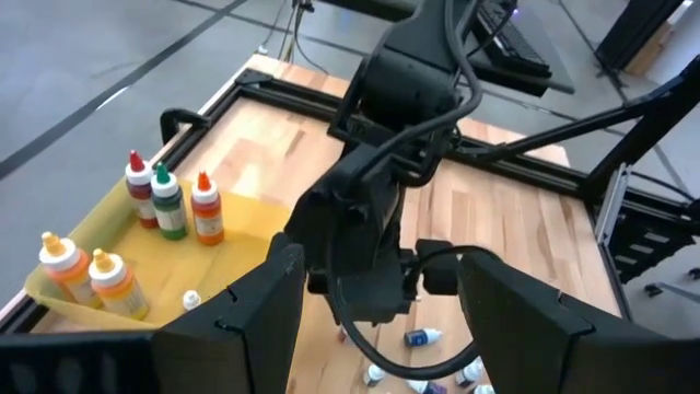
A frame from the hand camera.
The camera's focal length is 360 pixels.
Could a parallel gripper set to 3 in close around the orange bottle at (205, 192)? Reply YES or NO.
YES

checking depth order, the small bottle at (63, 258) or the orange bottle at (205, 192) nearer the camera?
small bottle

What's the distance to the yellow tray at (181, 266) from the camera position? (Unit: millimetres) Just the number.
445

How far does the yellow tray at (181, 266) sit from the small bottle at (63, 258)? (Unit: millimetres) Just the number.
138

